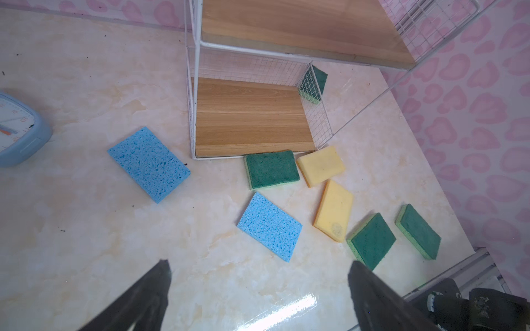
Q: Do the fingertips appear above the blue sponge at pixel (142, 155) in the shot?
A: No.
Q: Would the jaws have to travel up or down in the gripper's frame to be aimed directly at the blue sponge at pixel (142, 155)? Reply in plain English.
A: In the tool frame, pointing straight at the blue sponge at pixel (142, 155) requires the gripper to move down.
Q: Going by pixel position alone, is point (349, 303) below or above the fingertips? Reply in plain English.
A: Point (349, 303) appears below the fingertips in the 2D image.
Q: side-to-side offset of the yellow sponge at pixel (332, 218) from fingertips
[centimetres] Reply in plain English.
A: The lateral shift required before the jaws line up with the yellow sponge at pixel (332, 218) is 16 centimetres to the right.
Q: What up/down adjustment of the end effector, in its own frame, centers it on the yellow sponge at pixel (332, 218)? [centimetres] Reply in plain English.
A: The gripper's vertical error to the yellow sponge at pixel (332, 218), expressed in its own frame, is 19 centimetres down.
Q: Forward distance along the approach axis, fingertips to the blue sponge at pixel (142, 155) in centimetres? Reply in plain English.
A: Depth-wise, along the approach, the blue sponge at pixel (142, 155) lies in front of the fingers by 24 centimetres.
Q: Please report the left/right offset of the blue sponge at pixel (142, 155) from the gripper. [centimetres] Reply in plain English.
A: Relative to the jaws, the side-to-side position of the blue sponge at pixel (142, 155) is 21 centimetres to the left.
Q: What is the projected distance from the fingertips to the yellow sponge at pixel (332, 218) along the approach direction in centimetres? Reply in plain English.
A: Only counting the approach direction, the yellow sponge at pixel (332, 218) is forward of the fingertip plane by 25 centimetres.
